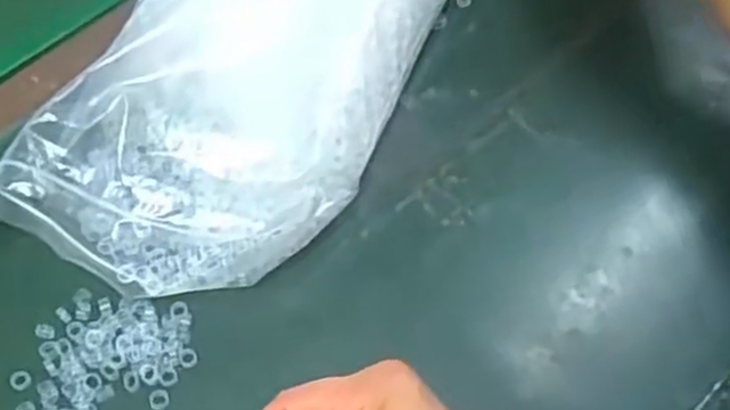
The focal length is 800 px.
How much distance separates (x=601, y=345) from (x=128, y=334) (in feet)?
0.784

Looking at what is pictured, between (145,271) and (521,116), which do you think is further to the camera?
(521,116)

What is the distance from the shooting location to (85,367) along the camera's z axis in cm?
38.7

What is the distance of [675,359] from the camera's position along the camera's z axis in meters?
0.409

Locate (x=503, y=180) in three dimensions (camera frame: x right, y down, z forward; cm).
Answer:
(7.8, -1.3, 46.7)

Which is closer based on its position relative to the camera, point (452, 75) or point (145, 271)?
point (145, 271)

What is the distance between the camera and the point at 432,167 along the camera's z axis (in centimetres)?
47.1

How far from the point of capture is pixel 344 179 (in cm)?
43.7

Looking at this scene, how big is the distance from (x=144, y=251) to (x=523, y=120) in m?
0.239

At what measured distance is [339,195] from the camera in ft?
1.428

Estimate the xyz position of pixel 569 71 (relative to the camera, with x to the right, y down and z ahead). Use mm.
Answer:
(128, -84, 528)

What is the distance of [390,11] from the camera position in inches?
18.03

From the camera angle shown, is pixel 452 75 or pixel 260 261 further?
pixel 452 75

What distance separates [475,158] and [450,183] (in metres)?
0.025

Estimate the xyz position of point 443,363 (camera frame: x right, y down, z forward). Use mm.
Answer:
(40, 84, 422)

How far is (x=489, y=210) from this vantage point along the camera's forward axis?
0.454 meters

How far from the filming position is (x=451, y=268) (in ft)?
1.437

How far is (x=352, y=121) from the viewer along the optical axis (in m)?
0.441

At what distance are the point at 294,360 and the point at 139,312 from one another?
89 millimetres

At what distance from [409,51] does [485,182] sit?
0.089 m

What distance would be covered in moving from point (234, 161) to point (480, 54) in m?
0.184
